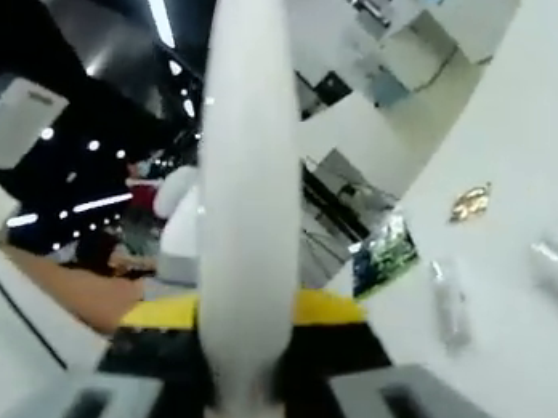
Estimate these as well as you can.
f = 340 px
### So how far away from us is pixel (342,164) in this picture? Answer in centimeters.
That's 209.6 centimeters.

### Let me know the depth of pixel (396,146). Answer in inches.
It's 83.7 inches away.

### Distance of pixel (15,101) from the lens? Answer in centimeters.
Looks like 187.3 centimeters.

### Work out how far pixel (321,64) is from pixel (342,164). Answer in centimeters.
Best guess: 296.6 centimeters.

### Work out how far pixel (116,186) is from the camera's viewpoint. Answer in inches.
Approximately 186.3 inches.

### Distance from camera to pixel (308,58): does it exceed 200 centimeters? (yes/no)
Yes

